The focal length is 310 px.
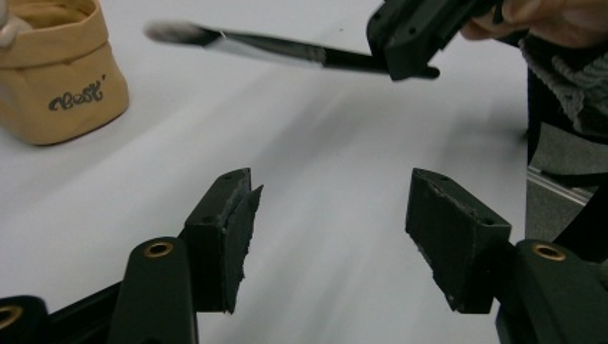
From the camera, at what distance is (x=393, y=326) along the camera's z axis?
0.583 ft

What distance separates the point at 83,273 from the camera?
0.554 ft

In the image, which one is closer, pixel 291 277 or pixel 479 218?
pixel 479 218

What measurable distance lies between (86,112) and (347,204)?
195 millimetres

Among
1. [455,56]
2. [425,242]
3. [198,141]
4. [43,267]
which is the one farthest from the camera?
[455,56]

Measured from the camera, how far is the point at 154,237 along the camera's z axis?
18.8cm

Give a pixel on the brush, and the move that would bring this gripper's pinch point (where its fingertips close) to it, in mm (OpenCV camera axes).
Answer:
(273, 46), offset (-19, -46, -19)

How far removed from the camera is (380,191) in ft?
0.789

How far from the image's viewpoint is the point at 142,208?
0.199 metres

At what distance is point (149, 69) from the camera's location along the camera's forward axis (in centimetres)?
28.8

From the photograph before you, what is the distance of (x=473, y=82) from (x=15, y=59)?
1.363 feet

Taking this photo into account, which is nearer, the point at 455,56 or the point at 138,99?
the point at 138,99

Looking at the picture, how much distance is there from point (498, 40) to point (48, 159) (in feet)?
1.808

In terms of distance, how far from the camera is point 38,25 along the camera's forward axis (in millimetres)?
191

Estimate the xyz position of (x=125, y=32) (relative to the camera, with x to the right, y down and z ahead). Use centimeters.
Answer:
(-18.6, -14.6, 32.2)

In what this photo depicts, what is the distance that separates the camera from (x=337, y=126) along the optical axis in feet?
0.917

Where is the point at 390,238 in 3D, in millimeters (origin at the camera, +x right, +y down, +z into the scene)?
(60, 46, 215)

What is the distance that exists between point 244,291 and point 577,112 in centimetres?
27.1
